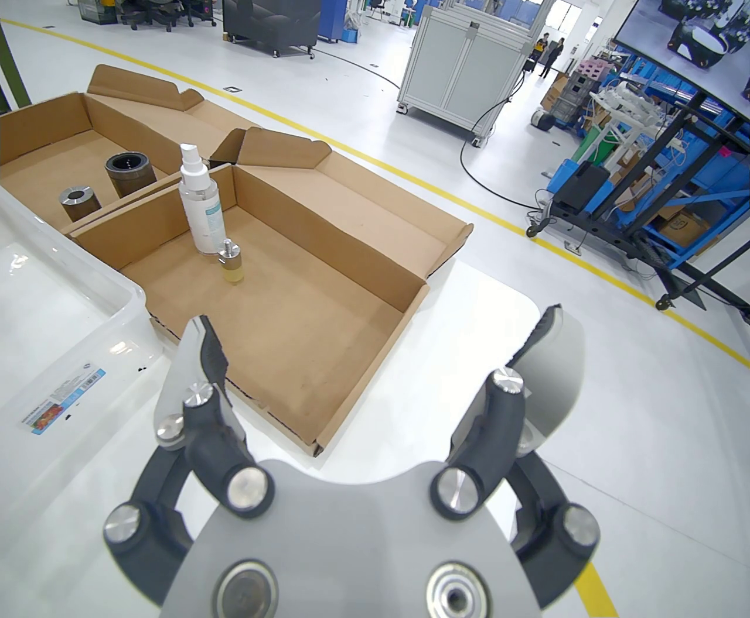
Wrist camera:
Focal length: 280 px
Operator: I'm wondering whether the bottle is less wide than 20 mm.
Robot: nope
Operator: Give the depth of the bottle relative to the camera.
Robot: It's about 314 mm away.
